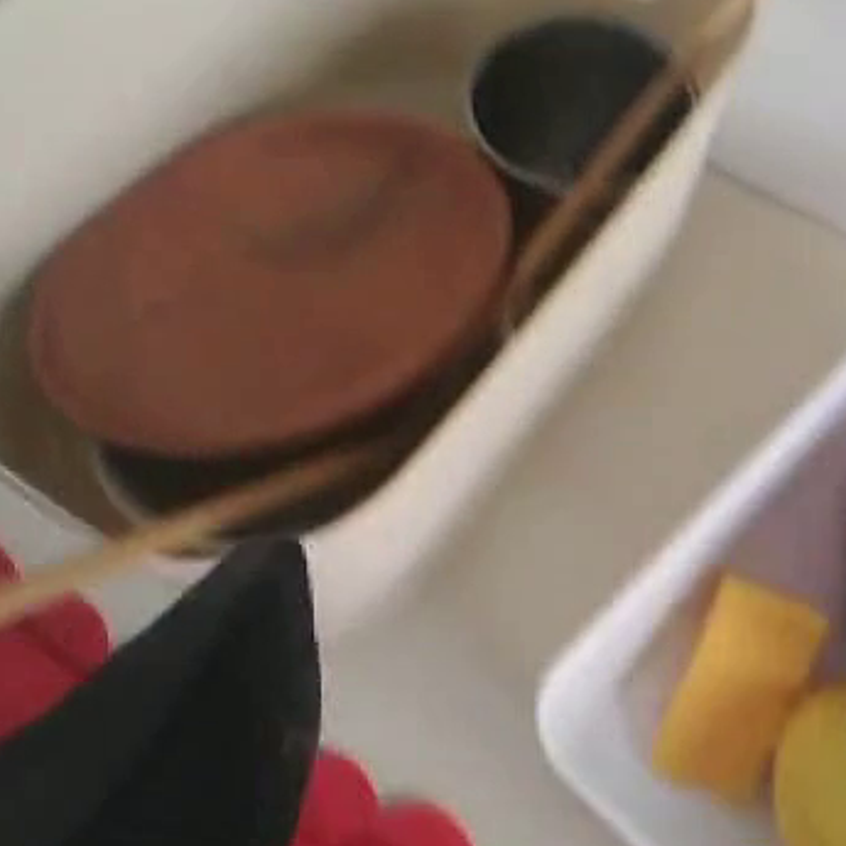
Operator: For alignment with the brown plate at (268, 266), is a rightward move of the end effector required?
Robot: no
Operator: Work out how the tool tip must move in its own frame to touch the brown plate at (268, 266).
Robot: 0.093 meters left / 0.055 meters down / 0.257 meters forward
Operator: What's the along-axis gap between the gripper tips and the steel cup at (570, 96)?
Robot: 0.296 meters
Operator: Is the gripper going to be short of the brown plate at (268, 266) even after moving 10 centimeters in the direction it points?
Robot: yes
